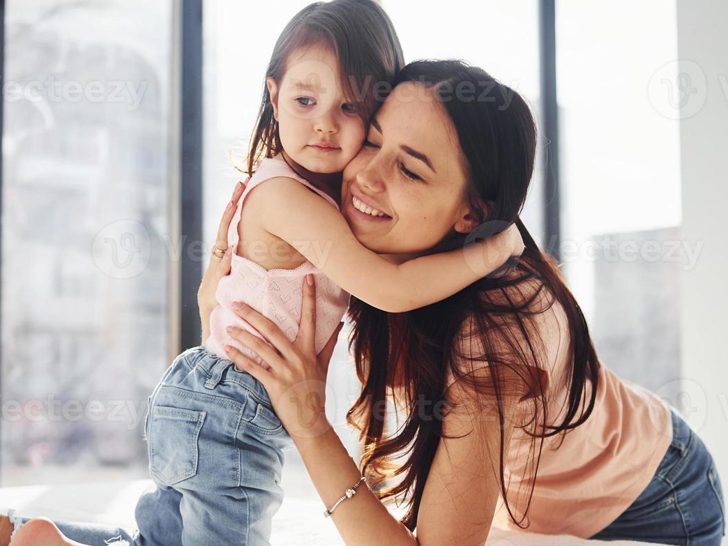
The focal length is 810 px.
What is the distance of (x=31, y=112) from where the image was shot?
271cm

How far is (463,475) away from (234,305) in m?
0.43

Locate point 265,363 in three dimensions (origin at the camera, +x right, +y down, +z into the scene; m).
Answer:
(-0.14, 0.13, 1.18)

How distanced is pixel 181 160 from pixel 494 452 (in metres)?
2.12

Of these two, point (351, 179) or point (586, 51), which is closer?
point (351, 179)

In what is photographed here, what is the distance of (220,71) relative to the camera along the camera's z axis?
297cm

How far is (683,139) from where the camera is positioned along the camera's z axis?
9.11 feet

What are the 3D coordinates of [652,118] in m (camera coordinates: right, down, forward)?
(1.06, -0.57, 2.98)

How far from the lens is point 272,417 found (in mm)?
1154

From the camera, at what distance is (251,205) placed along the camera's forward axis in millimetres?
1261

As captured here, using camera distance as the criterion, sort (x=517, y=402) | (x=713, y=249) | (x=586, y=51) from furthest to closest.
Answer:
(x=586, y=51) > (x=713, y=249) > (x=517, y=402)

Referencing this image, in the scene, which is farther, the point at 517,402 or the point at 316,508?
the point at 316,508

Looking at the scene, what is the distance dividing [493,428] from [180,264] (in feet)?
6.60

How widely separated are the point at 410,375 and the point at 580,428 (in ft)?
0.95

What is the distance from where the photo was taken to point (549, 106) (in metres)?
3.29

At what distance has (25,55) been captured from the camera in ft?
8.93

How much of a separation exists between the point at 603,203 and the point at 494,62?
0.69m

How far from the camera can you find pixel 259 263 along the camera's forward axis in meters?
1.25

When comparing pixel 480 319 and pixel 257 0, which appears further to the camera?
pixel 257 0

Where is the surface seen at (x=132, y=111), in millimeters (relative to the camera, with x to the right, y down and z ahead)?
(-840, -585, 2922)

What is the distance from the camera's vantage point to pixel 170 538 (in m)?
1.16

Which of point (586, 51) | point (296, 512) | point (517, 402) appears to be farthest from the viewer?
point (586, 51)

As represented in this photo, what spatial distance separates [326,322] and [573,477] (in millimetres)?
487
